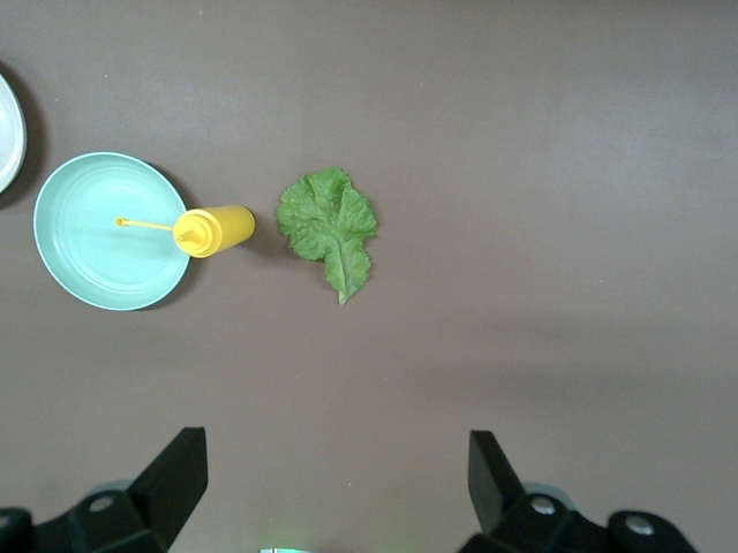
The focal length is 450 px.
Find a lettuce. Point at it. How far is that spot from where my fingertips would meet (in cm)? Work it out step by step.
Where the fingertips would meet: at (342, 441), depth: about 16.4 cm
Lettuce: at (329, 228), depth: about 56.0 cm
Forward = object depth - fingertip depth = 56.0 - 16.4 = 39.6 cm
Right of the fingertips: about -4.3 cm
Down from the fingertips: about -12.2 cm
Total distance = sqrt(forward^2 + right^2 + down^2) = sqrt(39.6^2 + (-4.3)^2 + (-12.2)^2) = 41.7 cm
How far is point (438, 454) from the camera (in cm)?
63.0
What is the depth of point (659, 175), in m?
0.553
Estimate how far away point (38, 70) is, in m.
0.544
